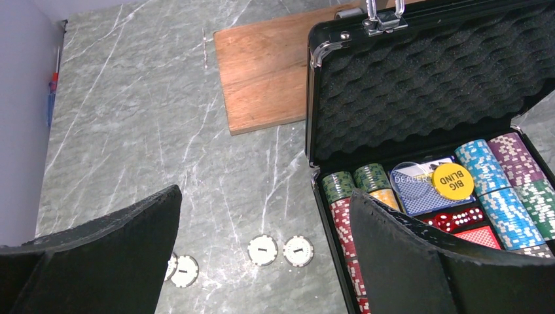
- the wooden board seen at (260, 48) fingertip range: 414 millimeters
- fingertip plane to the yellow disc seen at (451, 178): 131 millimeters
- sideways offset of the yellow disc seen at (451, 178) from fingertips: right 232 millimeters
